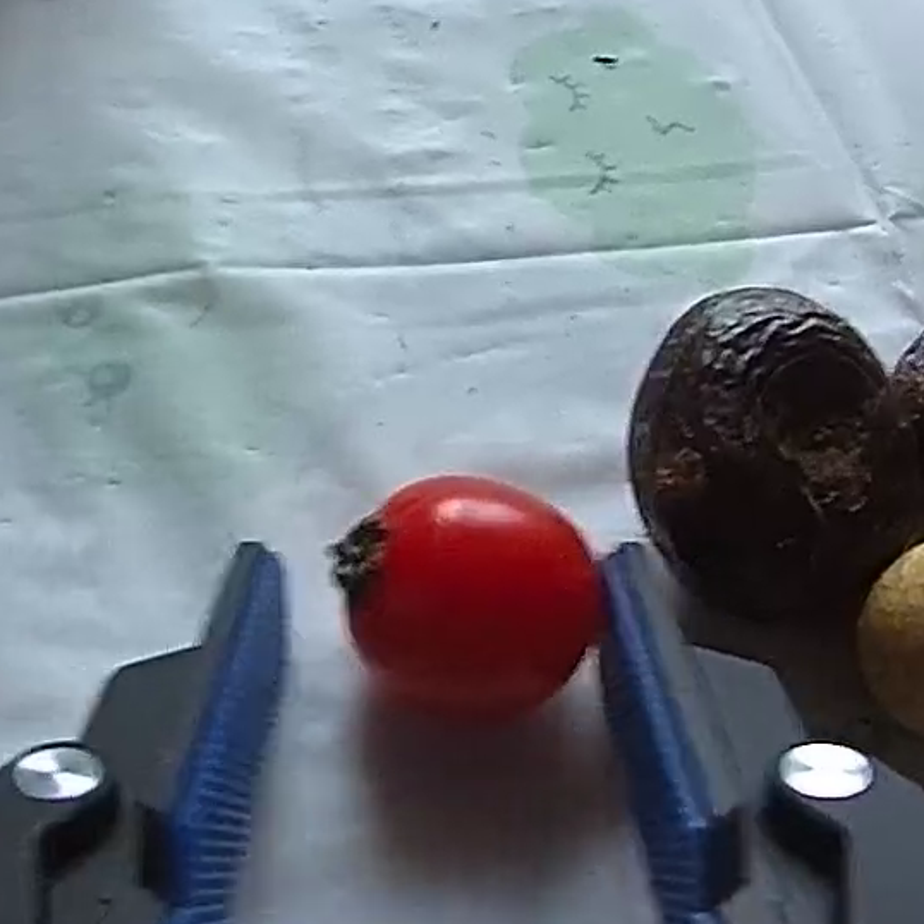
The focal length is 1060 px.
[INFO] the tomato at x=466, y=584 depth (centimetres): 11.0
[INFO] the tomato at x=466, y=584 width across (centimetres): 2.8
